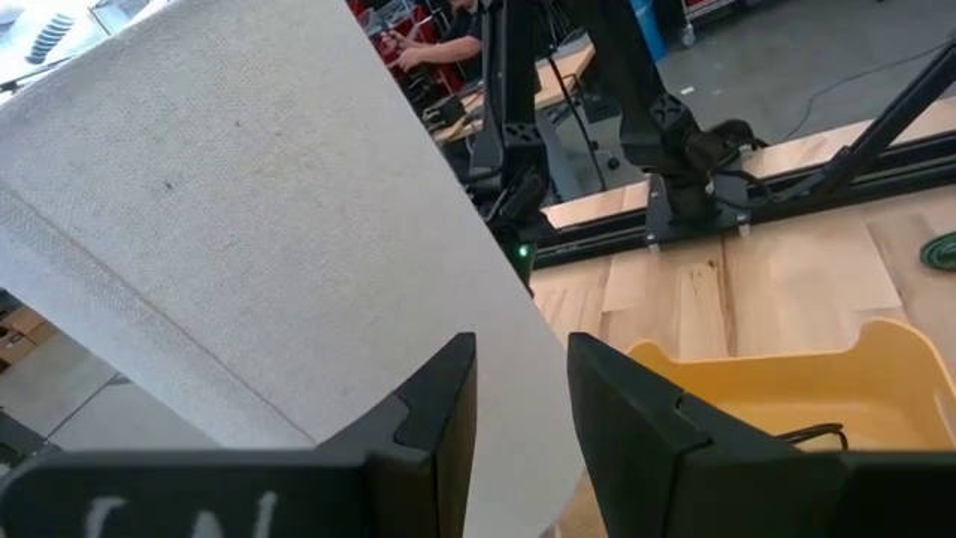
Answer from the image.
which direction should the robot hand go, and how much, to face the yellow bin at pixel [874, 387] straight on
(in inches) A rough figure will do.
Shift 11 inches right and 6 inches down.
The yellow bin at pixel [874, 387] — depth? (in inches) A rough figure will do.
Roughly 14 inches.
